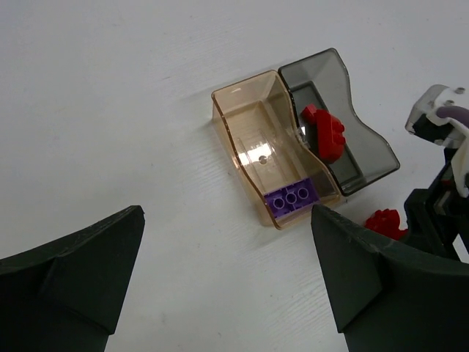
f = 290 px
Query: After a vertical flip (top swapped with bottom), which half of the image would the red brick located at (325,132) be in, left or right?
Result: Right
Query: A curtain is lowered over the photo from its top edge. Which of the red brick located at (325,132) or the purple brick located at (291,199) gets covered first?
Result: The red brick
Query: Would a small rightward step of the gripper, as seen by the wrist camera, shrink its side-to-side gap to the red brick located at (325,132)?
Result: Yes
